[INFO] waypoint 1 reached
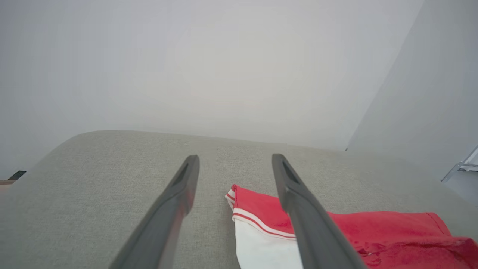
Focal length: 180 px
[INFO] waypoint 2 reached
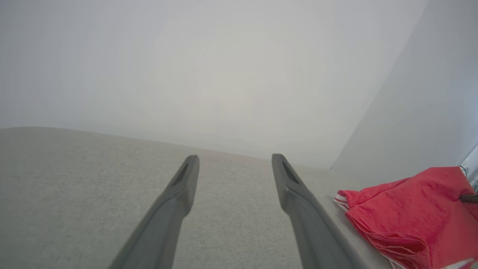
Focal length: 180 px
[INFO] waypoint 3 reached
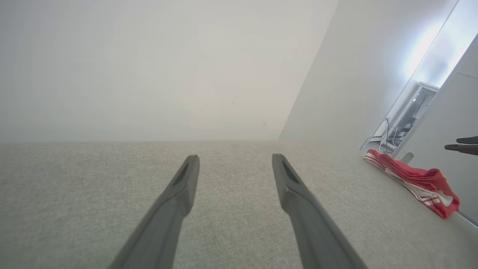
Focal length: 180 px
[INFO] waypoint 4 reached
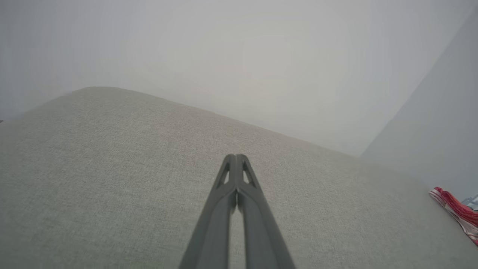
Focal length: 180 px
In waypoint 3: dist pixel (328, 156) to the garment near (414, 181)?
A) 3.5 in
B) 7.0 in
B
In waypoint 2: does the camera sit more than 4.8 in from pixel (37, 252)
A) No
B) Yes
B
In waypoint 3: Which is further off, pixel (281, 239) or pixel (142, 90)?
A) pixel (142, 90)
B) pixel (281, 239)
A
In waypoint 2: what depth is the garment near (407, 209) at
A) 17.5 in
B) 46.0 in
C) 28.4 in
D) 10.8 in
D
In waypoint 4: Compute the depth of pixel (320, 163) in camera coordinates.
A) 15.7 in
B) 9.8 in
A
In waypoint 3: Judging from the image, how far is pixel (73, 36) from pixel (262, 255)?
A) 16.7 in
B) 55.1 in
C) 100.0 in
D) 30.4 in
A
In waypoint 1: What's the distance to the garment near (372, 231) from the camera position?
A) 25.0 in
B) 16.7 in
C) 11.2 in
C
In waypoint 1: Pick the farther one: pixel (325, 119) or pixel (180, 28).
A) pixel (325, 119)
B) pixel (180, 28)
A
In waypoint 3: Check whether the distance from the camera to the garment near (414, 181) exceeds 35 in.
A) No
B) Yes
A
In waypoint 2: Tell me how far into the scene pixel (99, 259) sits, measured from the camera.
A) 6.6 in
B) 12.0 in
A
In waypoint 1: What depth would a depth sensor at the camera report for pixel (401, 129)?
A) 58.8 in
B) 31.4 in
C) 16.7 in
B
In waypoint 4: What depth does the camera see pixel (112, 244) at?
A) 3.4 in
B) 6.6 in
B
